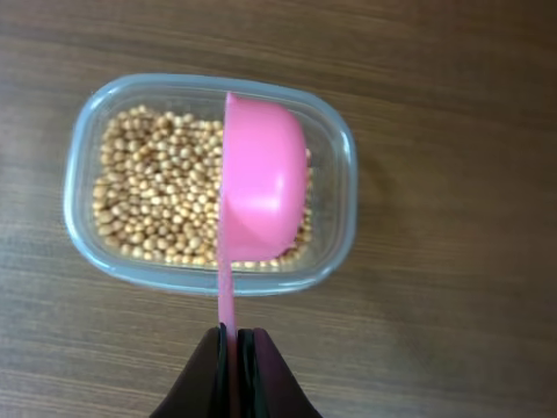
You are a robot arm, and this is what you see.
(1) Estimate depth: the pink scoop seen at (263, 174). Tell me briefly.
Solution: Its depth is about 11.8 centimeters.
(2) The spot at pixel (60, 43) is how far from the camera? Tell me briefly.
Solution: Estimated at 26.9 centimeters.
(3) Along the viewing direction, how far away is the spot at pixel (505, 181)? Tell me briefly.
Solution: Somewhere near 32.6 centimeters.
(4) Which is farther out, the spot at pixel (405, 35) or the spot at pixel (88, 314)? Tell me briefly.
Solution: the spot at pixel (405, 35)
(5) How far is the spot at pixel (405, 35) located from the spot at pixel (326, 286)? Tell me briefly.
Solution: Roughly 22.2 centimeters in a straight line.
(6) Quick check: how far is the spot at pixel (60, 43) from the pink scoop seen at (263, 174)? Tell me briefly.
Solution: About 25.0 centimeters, straight-line.
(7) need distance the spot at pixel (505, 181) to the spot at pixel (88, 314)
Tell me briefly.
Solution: They're about 33.7 centimeters apart.
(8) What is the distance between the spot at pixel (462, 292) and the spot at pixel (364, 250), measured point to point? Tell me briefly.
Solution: ~8.3 centimeters
